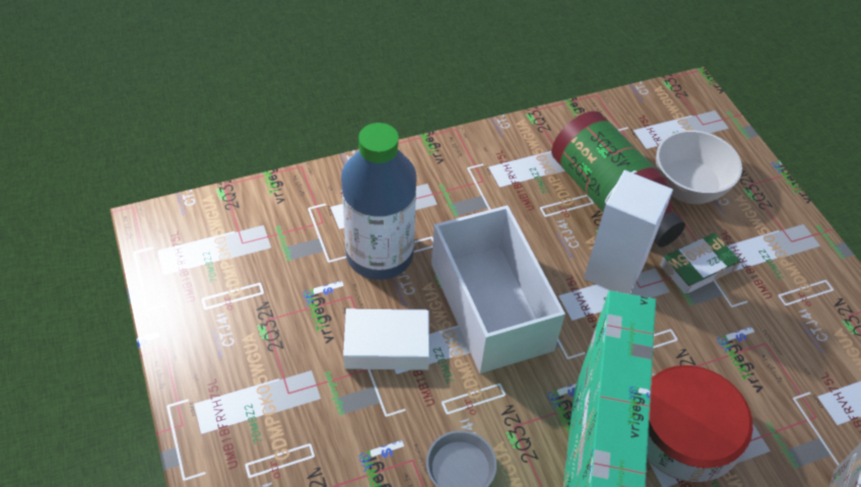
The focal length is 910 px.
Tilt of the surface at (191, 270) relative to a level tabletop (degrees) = 0
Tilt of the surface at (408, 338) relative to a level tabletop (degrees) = 0
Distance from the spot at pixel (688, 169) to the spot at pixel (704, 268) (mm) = 127
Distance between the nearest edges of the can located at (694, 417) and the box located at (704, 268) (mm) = 89
